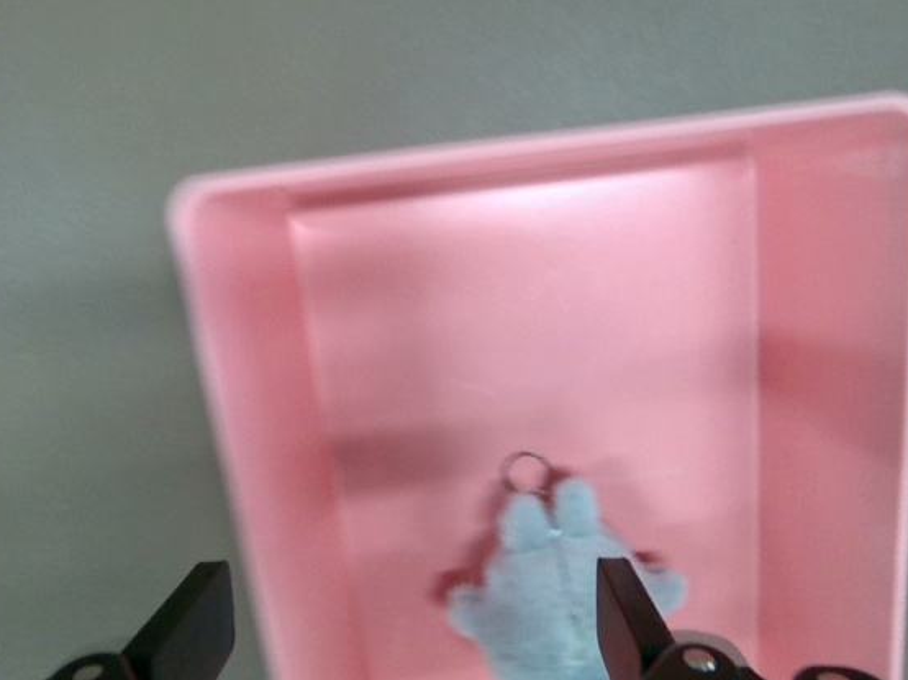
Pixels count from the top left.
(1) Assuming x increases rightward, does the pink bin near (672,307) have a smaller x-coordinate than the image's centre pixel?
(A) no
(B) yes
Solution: (A) no
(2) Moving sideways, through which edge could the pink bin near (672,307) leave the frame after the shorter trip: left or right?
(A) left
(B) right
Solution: (B) right
